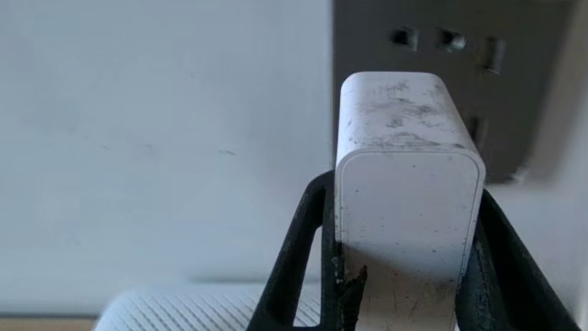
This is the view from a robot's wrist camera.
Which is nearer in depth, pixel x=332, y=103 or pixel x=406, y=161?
pixel x=406, y=161
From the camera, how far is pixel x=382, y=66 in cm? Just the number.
17.8
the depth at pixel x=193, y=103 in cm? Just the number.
20.5
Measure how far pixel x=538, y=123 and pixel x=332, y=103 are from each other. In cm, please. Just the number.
8.7
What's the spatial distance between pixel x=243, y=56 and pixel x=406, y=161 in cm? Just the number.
11.9
